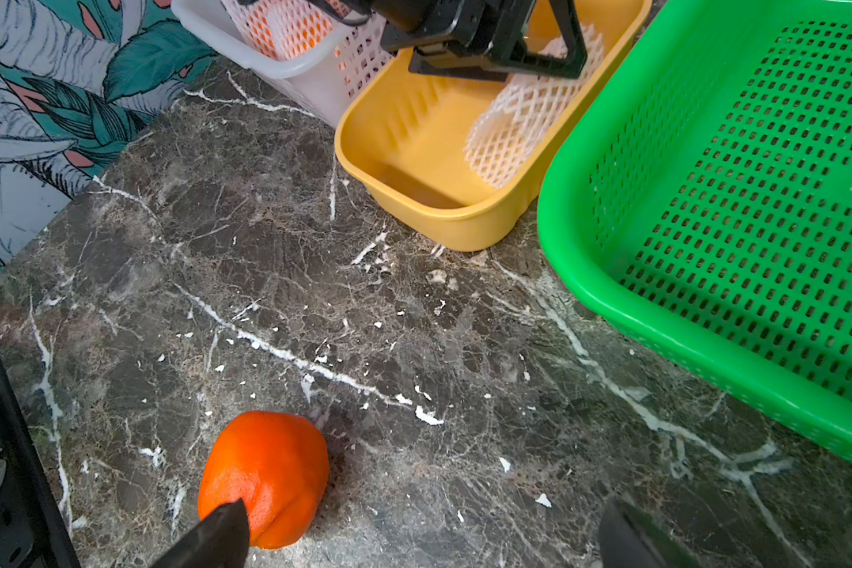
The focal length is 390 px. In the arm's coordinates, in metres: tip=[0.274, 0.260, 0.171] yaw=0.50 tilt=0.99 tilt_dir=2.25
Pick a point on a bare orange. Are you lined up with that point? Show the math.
Bare orange: pixel (264, 475)
Where the gripper would land if lowered straight down: (492, 525)
Error right in the image ≈ -0.116 m
Error up in the image ≈ 0.021 m
Image right, in the arm's axes = (cos(yaw), sin(yaw)) = (cos(0.50), sin(0.50)) = (0.878, 0.479)
Image up, in the arm's axes = (-sin(yaw), cos(yaw)) = (-0.479, 0.878)
Move = error right * image right + error up * image up = -0.116 * (0.878, 0.479) + 0.021 * (-0.479, 0.878) = (-0.112, -0.037) m
Goal = tip + move = (0.274, 0.260) + (-0.112, -0.037) = (0.162, 0.223) m
Length of the move = sqrt((-0.112)^2 + (-0.037)^2) = 0.118 m
Lined up (within 0.02 m)? 0.118 >= 0.02, so no
